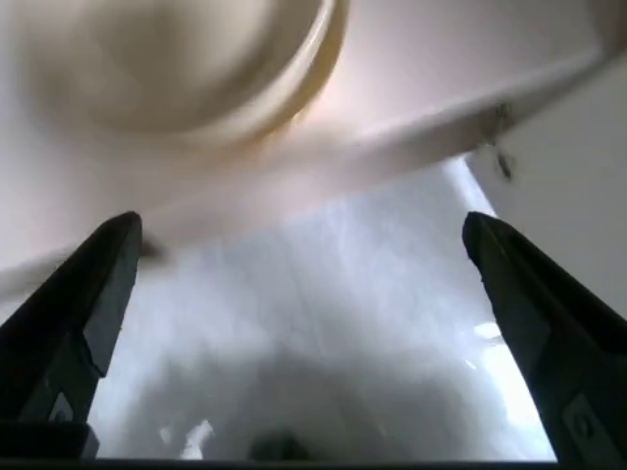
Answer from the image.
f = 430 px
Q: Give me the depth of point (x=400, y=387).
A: About 65.3 centimeters.
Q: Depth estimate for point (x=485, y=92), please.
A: About 22.8 centimeters.
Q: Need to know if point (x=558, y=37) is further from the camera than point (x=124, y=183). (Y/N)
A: N.
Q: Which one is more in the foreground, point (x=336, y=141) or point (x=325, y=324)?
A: Point (x=336, y=141).
